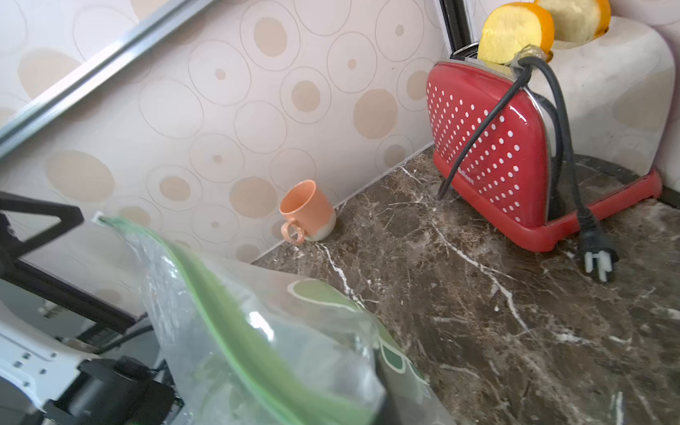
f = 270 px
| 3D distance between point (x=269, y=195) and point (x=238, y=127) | 16.0 cm. |
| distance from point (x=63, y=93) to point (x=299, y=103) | 38.2 cm. |
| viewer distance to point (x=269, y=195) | 66.3 cm. |
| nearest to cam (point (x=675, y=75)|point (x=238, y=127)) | Point (x=675, y=75). |
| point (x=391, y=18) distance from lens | 52.2 cm. |
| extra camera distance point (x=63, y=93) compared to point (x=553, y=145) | 22.3 cm. |
